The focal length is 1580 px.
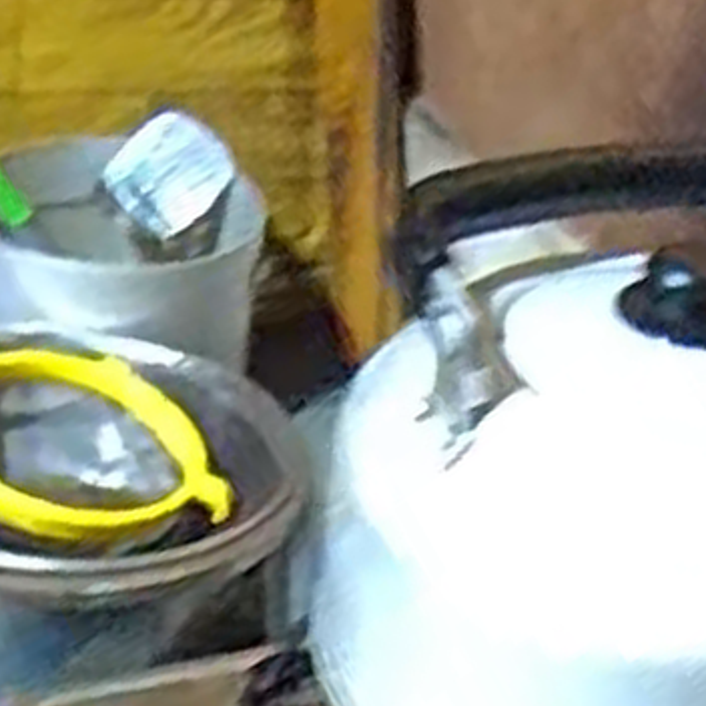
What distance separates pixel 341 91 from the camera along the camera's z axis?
107.7 centimetres

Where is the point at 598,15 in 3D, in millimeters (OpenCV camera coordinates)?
(135, -186, 857)

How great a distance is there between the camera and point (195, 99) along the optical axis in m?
1.061

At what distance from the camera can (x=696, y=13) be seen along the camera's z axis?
0.768 meters

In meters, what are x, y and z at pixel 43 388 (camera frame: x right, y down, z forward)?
(-0.161, 0.018, 0.826)

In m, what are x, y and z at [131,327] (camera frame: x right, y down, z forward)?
(-0.128, -0.015, 0.917)

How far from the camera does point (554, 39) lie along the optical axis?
2.949 ft

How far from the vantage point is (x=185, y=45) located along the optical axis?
1.039m

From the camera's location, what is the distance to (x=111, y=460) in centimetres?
84.2

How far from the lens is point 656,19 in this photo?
0.802 meters

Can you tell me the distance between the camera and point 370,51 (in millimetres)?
1059

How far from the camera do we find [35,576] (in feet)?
2.310
